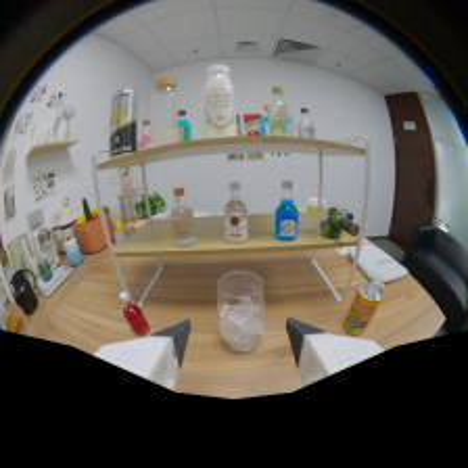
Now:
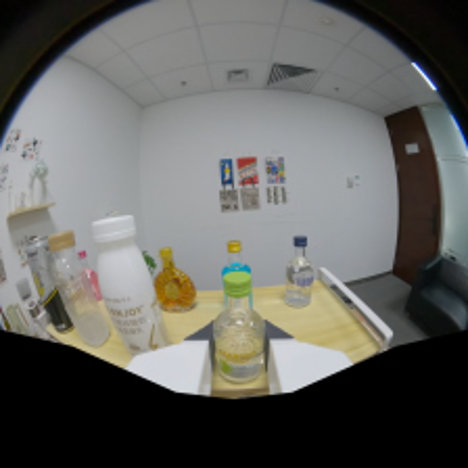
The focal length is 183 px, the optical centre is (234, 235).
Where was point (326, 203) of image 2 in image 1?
[326, 161]
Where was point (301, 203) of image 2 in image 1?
[303, 158]
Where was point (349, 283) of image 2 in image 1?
hidden
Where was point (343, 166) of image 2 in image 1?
[343, 130]
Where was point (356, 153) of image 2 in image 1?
[355, 121]
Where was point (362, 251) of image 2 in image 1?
[359, 211]
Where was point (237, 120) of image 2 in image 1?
[244, 82]
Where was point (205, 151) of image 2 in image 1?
hidden
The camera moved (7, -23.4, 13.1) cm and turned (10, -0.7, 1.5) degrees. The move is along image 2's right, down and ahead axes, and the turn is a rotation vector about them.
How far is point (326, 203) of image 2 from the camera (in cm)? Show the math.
Same point in image 1: (326, 161)
Lens distortion: too large to triangulate
Depth ≈ 189.5 cm
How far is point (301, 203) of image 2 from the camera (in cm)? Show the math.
Same point in image 1: (303, 158)
Lens distortion: too large to triangulate
Depth ≈ 190.3 cm
